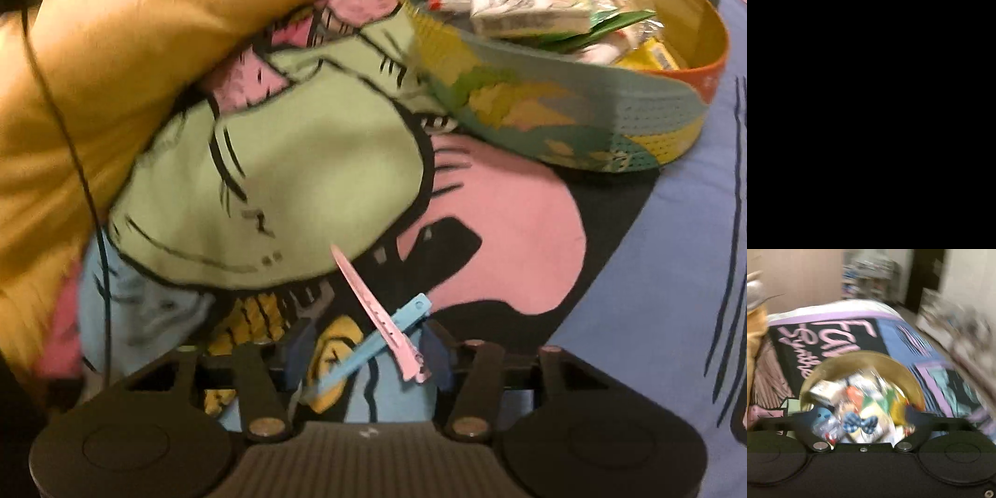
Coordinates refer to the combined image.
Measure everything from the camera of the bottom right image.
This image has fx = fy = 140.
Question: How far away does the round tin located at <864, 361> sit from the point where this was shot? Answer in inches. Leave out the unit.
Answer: 16

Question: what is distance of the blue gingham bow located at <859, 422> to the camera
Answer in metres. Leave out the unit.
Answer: 0.24

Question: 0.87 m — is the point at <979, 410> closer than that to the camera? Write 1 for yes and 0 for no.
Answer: 1

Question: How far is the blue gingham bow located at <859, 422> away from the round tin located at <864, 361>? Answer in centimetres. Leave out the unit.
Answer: 20

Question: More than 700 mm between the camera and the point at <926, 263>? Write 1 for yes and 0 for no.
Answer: 1

